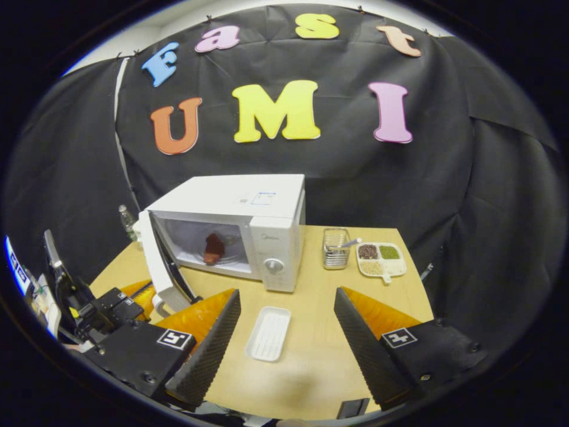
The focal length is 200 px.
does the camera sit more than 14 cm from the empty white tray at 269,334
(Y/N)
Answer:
Y.
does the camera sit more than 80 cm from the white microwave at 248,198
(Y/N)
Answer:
N.
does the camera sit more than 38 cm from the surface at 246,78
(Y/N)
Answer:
Y.
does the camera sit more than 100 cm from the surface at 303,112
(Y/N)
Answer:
N.
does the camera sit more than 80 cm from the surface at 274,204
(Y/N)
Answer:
N.
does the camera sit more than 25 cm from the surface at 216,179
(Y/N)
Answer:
Y.
